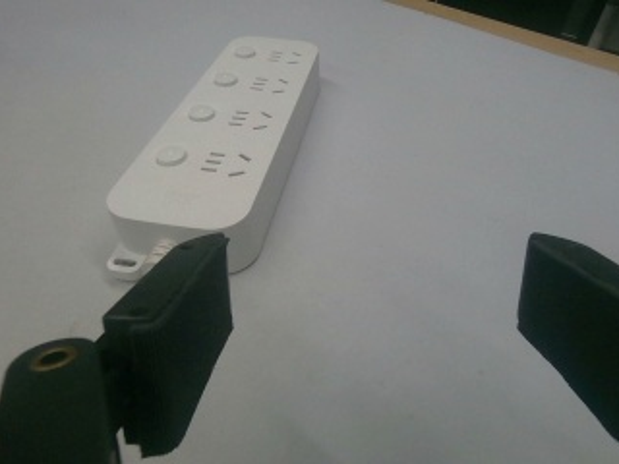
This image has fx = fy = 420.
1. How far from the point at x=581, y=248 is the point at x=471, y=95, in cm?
roughly 27.9 cm
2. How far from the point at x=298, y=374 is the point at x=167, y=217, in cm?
roughly 8.7 cm
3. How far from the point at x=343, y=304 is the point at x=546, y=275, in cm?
roughly 11.7 cm
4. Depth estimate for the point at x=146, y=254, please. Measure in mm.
I'd estimate 199 mm.
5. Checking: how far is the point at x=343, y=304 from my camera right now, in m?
Roughly 0.194 m from the viewpoint.
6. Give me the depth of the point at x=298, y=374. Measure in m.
0.170 m.
